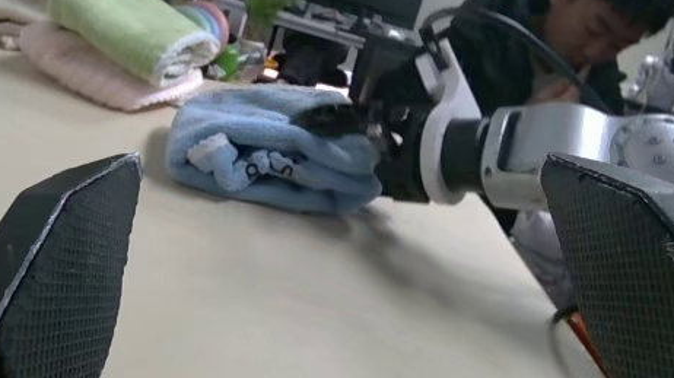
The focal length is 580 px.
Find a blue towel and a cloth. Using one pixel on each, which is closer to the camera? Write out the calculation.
Blue towel: pixel (234, 143), depth ≈ 38.1 cm
Cloth: pixel (6, 5), depth ≈ 58.7 cm
Depths: 38.1 < 58.7
Closer to the camera: blue towel
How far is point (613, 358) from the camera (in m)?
0.079
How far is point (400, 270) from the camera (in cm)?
34.2
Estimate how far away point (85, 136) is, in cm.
40.9
